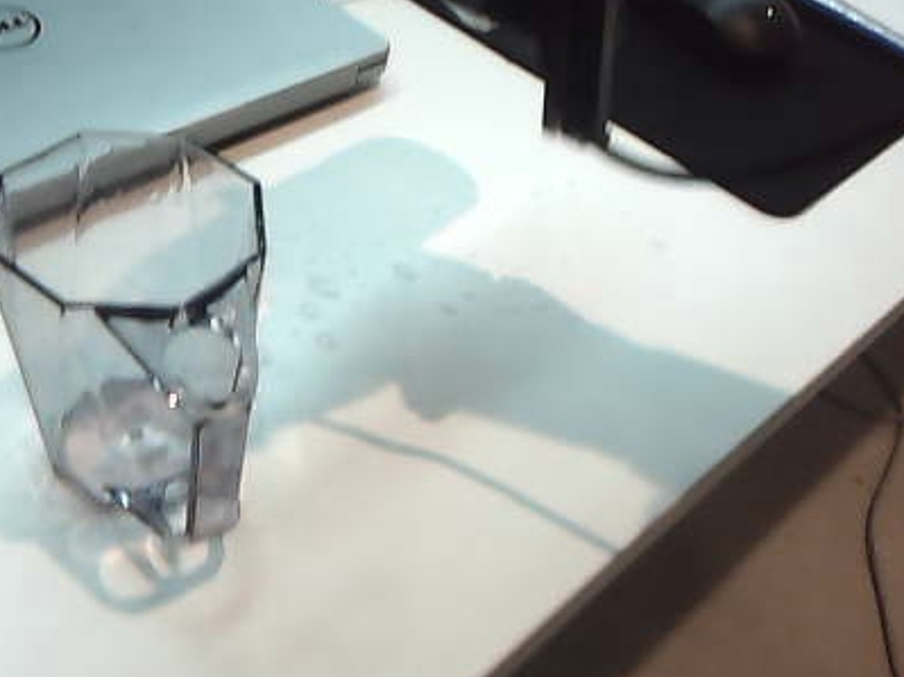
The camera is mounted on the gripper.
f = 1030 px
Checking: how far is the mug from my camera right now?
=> Its depth is about 0.263 m.
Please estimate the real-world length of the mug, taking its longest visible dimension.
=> 0.119 m or so.
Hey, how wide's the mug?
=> About 0.069 m, judging by the image.
